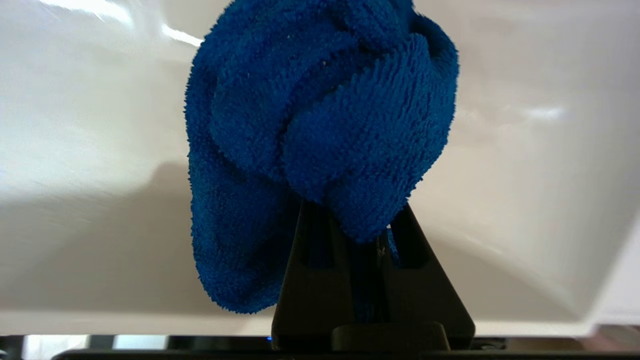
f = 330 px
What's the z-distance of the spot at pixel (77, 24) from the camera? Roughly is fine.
237mm
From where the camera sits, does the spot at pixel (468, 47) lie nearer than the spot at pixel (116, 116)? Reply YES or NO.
NO
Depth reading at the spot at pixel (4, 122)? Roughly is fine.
226mm
